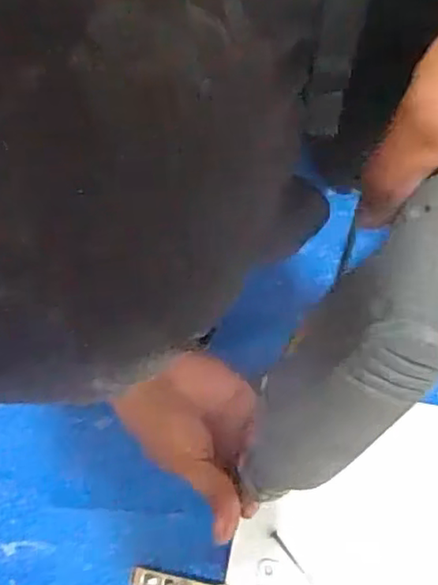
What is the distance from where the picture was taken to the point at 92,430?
1.724 feet

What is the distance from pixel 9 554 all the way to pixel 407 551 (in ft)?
1.013

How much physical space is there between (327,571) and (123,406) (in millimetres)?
197

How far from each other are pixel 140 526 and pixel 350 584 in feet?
0.554

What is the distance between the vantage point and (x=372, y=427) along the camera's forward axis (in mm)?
262

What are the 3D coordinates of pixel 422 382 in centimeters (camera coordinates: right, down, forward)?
(7.9, 3.4, 23.4)

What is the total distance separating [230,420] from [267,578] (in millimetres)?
129

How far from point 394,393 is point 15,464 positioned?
0.382m

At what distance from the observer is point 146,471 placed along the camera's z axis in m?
0.514

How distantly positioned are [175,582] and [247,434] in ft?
0.442

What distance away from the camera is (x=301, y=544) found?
0.465m

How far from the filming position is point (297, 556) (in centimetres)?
45.9

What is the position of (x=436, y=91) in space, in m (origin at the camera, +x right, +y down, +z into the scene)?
(0.087, -0.080, 0.244)

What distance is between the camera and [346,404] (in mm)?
264

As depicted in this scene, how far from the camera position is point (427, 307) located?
8.79 inches

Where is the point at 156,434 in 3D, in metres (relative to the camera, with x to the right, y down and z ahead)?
(-0.041, 0.096, 0.424)

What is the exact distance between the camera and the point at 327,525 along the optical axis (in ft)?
1.546

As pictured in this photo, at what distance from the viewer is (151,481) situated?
511mm
